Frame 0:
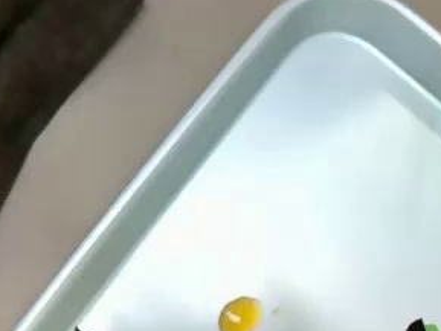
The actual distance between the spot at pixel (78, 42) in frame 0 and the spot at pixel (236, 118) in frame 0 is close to 8.3 centimetres.
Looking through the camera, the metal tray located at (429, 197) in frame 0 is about 26.6 centimetres away.
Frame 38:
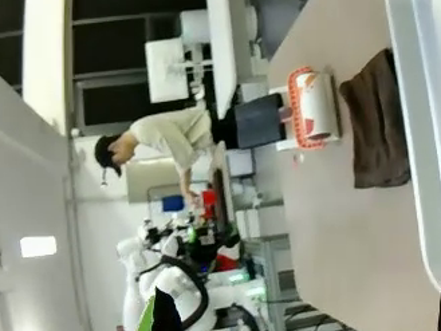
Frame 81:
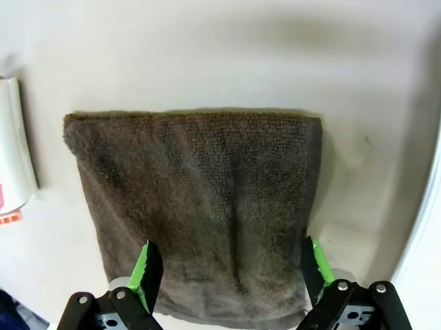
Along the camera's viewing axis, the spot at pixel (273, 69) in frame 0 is 26.5 centimetres out.
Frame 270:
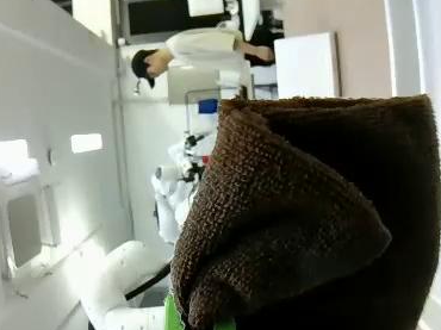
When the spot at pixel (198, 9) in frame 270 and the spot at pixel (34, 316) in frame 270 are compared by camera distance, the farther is the spot at pixel (198, 9) in frame 270.
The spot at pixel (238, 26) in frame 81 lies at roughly 11.7 centimetres from the camera.
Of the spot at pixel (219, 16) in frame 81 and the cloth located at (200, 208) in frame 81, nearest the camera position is the spot at pixel (219, 16) in frame 81.
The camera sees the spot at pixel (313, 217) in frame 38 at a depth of 99.0 centimetres.
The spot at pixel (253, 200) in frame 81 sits 13.6 centimetres from the camera.
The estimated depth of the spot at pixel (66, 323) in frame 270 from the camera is 338.7 centimetres.
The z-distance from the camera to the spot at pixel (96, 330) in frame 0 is 23.5 centimetres.
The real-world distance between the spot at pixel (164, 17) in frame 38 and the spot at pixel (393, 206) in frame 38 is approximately 563.9 centimetres.
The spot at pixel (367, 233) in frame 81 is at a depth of 13.5 centimetres.
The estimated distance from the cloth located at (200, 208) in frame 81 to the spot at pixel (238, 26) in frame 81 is 10.0 centimetres.
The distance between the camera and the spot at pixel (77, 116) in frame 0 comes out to 25.5 centimetres.
